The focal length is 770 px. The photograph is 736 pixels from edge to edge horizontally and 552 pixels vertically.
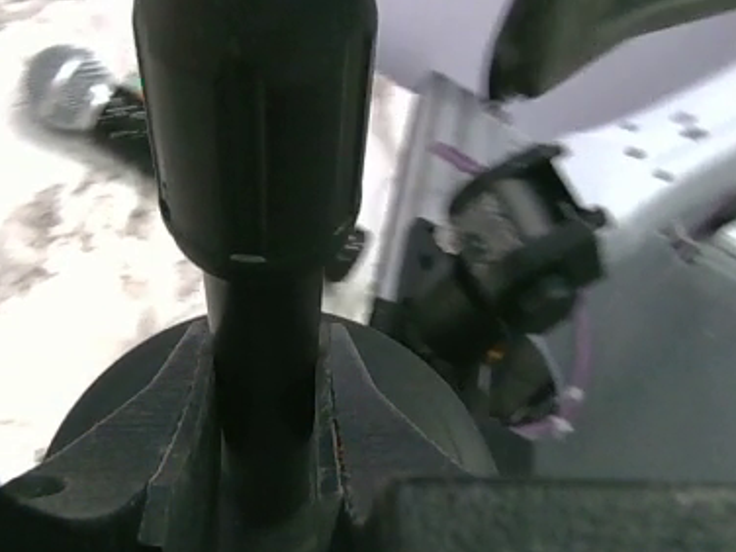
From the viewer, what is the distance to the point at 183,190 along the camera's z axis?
85 mm

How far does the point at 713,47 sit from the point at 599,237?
36.4 cm

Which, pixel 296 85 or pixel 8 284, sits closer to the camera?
pixel 296 85

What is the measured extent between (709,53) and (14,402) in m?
0.614

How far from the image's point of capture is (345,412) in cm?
9.9

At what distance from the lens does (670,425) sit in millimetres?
601

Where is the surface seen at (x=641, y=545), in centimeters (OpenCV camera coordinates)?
(1.2, 1.1, 3.4)

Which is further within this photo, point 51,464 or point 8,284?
point 8,284

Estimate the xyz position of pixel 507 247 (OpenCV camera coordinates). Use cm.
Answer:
(7.4, -1.5, 41.7)

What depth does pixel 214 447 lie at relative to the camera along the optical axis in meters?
0.087

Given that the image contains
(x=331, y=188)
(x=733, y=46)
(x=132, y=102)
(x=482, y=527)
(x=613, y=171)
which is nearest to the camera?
(x=482, y=527)

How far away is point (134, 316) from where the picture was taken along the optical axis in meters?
0.415

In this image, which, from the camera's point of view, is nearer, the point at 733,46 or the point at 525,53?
the point at 525,53

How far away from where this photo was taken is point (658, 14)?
0.093 meters

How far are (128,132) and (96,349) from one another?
140 millimetres

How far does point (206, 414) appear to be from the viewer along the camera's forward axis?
0.318 ft

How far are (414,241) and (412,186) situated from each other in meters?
0.062

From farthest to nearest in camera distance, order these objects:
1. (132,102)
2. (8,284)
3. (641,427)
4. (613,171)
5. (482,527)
(641,427) > (132,102) > (613,171) > (8,284) > (482,527)

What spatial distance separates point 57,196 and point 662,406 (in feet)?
1.528

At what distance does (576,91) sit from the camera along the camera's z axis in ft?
2.349

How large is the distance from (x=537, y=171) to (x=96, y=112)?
25.7 centimetres

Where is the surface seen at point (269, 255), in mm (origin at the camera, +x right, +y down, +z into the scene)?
(-12, -2, 90)

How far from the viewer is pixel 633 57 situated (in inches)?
27.00
